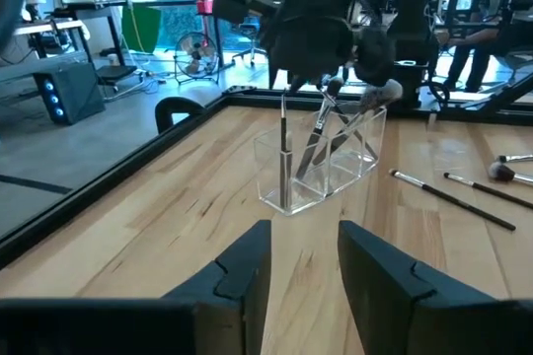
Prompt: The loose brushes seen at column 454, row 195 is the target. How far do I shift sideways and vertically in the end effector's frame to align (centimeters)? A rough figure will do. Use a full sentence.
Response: The sideways and vertical offset from the gripper's axis to the loose brushes seen at column 454, row 195 is 20 cm right and 9 cm down.

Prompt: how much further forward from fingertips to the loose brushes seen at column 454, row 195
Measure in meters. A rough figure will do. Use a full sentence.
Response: The gripper's remaining advance to be level with the loose brushes seen at column 454, row 195 is 0.26 m.

